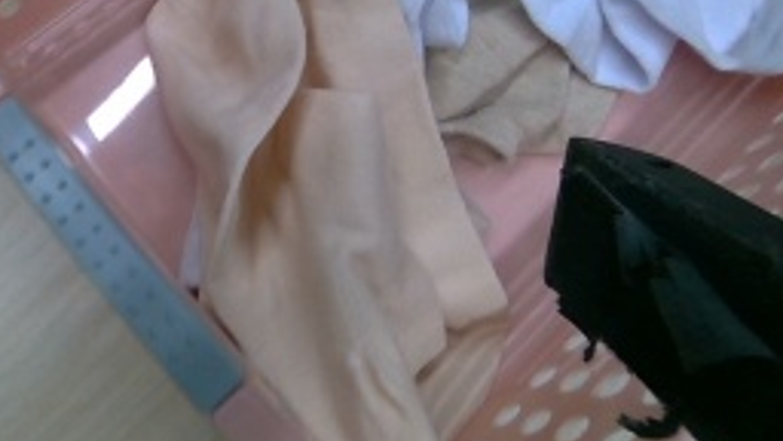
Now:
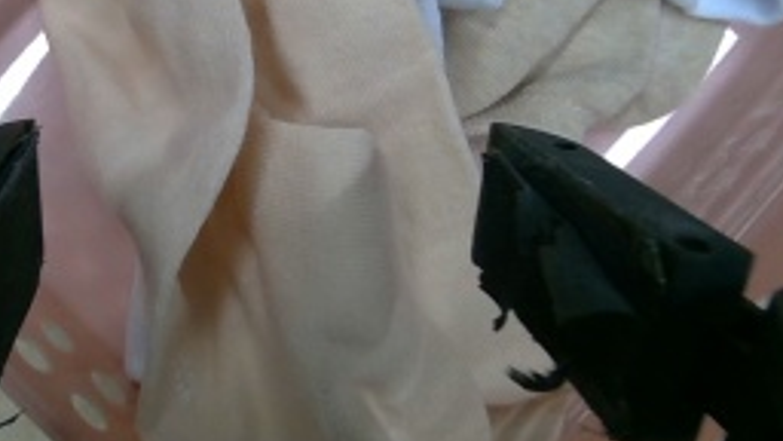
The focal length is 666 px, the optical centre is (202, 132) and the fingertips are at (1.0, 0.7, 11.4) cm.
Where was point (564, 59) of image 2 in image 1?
[506, 96]
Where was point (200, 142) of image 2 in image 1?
[267, 89]
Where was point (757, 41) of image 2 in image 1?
[638, 108]
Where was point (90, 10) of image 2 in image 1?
[183, 29]
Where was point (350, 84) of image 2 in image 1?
[363, 77]
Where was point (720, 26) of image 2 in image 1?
[612, 92]
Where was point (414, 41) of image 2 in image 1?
[405, 54]
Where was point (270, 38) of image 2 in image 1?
[313, 44]
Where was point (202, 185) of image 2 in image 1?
[268, 110]
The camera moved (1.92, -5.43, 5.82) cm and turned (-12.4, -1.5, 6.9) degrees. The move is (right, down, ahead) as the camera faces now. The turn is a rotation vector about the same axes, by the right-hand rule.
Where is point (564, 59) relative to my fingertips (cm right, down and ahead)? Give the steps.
Same point in image 1: (506, 96)
Lens distortion: small
Without the rotation = (506, 96) rotated by (12.4, 1.5, -6.9) degrees = (525, -94)
Parallax in y = -94 − 59 = -153 px
Pixels from centre = -94 − 132 = -226 px
Depth = (focal length × move down − pixels from centre × move ahead) / parallax = (666 × (-5.43) − (-226) × 5.82) / (-153) = (-3616.38 − (-1315.32)) / (-153) = -2301.06 / (-153) = 15.0 cm
Right of the camera = (x − centre x) × depth / focal length = (564 − 202) × 15.0 / 666 = 8.2 cm
Down from the camera = (y − centre y) × depth / focal length = (59 − 132) × 15.0 / 666 = -1.6 cm
From the fingertips = (right, down, depth) − fingertips = (8.2, -1.6, 15.0) − (1.0, 0.7, 11.4) = (7.2, -2.3, 3.6) cm
Between the fingers? no
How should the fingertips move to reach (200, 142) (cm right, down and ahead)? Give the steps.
Same point in image 1: (267, 89)
Lens distortion: small
Without the rotation = (267, 89) rotated by (12.4, 1.5, -6.9) degrees = (273, -69)
Parallax in y = -69 − 142 = -211 px
Pixels from centre = -69 − 132 = -201 px
Depth = (focal length × move down − pixels from centre × move ahead) / parallax = (666 × (-5.43) − (-201) × 5.82) / (-211) = (-3616.38 − (-1169.82)) / (-211) = -2446.56 / (-211) = 11.6 cm
Right of the camera = (x − centre x) × depth / focal length = (200 − 202) × 11.6 / 666 = 0.0 cm
Down from the camera = (y − centre y) × depth / focal length = (142 − 132) × 11.6 / 666 = 0.2 cm
From the fingertips = (right, down, depth) − fingertips = (0.0, 0.2, 11.6) − (1.0, 0.7, 11.4) = (-1.0, -0.5, 0.2) cm
Between the fingers? yes
